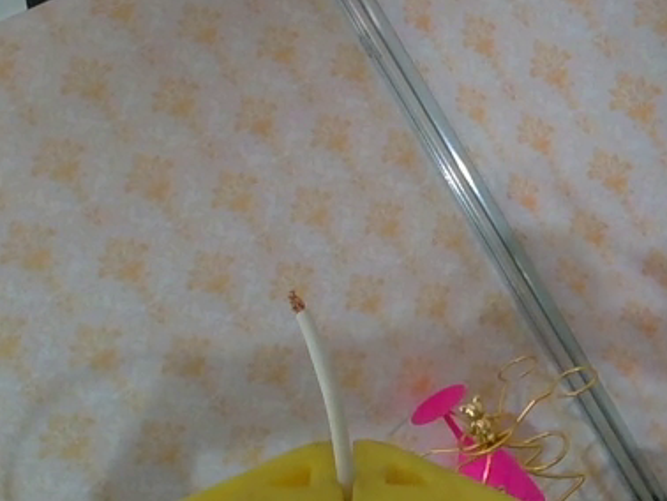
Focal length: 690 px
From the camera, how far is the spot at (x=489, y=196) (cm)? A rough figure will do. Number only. 87
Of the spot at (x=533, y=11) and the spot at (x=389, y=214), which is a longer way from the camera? spot at (x=389, y=214)
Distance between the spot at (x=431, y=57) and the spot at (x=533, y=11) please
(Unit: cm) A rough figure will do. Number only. 18
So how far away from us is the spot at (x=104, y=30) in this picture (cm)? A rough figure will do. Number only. 75
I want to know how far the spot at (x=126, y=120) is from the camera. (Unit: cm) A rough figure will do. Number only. 75
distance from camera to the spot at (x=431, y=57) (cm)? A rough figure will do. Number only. 81
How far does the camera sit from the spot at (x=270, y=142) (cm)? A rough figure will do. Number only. 81
